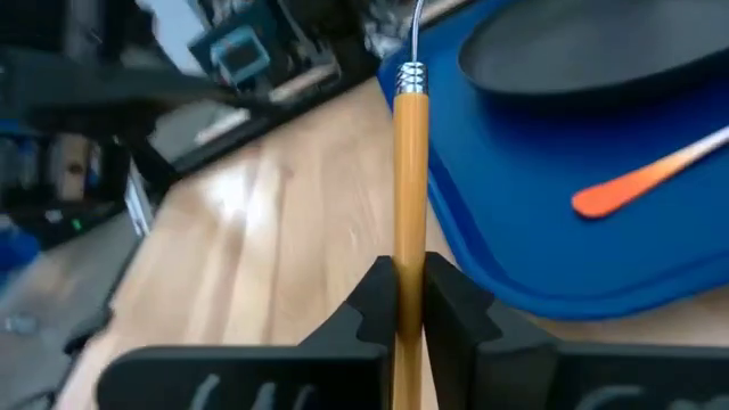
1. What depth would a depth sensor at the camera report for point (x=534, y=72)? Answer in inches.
Looks like 13.8 inches.
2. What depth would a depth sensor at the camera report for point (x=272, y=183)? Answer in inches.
Looks like 17.4 inches.
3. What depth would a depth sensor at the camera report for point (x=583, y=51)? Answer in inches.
Looks like 13.4 inches.
